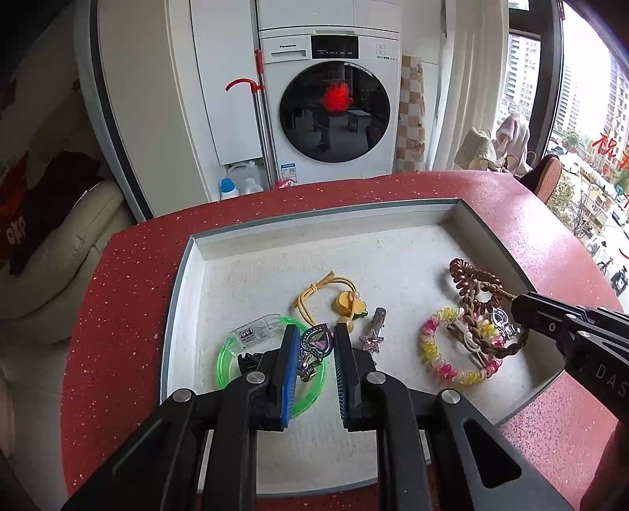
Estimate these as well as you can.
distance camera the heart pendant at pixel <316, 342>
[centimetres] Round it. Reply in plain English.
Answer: The heart pendant at pixel <316, 342> sits about 12cm away.
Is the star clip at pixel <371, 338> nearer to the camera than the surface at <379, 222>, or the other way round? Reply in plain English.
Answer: The nearer one is the star clip at pixel <371, 338>.
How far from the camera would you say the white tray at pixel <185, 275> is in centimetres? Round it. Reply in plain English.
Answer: Maybe 19cm.
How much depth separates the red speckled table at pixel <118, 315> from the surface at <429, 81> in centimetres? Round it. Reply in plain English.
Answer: 72cm behind.
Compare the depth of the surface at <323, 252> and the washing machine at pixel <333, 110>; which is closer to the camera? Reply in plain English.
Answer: The surface at <323, 252> is closer to the camera.
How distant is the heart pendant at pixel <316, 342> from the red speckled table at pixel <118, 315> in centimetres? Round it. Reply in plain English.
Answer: 23cm
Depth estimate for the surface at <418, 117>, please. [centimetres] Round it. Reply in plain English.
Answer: About 99cm.
